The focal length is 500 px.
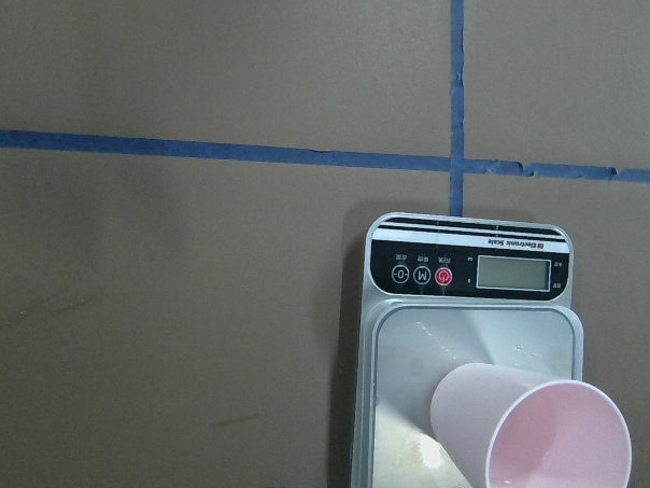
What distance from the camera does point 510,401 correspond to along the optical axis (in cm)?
22.7

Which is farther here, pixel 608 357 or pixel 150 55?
pixel 608 357

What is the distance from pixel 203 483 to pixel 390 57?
29.8 centimetres

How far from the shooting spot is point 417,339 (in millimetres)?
304

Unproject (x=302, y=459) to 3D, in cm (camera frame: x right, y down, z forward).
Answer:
(-1.4, 13.9, 32.3)

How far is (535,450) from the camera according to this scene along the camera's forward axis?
0.284 metres

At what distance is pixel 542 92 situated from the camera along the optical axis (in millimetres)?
358

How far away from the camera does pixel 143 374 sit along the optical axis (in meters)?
0.302

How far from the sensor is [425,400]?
305 mm

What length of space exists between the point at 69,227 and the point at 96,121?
0.212 feet

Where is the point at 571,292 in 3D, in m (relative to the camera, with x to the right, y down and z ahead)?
(0.180, 0.035, 0.364)

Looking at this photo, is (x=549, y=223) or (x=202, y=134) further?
(x=549, y=223)

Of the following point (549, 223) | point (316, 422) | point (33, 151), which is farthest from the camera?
point (549, 223)

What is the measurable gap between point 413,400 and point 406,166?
0.151 meters

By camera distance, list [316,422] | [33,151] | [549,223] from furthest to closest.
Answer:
[549,223] > [316,422] > [33,151]

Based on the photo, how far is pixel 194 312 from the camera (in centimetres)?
30.8

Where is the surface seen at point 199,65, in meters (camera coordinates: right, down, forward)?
(-0.077, -0.110, 0.308)

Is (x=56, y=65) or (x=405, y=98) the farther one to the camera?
(x=405, y=98)

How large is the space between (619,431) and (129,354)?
266 mm

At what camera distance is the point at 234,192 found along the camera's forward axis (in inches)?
12.32

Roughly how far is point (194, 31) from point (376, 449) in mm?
276

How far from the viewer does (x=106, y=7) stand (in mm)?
297

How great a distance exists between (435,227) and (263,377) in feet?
0.476
